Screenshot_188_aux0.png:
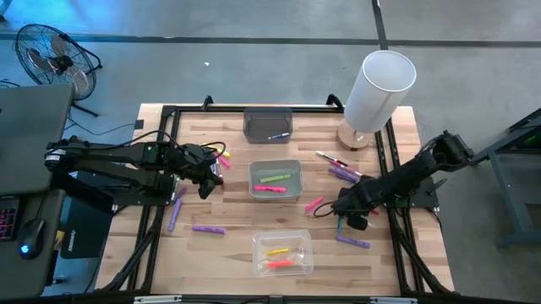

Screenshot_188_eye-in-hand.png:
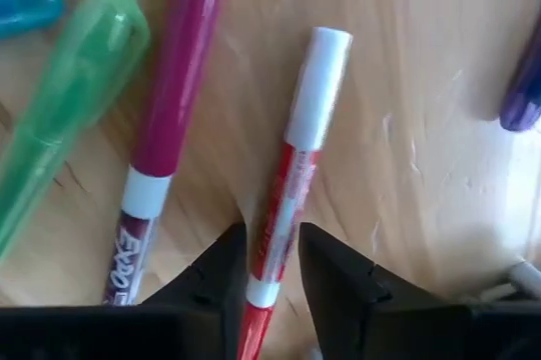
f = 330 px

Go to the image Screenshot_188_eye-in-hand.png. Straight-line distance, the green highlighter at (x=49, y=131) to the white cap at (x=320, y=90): 2.7 inches.
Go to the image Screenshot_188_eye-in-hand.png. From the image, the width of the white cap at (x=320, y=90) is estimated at 0.4 inches.
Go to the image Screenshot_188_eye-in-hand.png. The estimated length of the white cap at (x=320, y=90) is 1.3 inches.
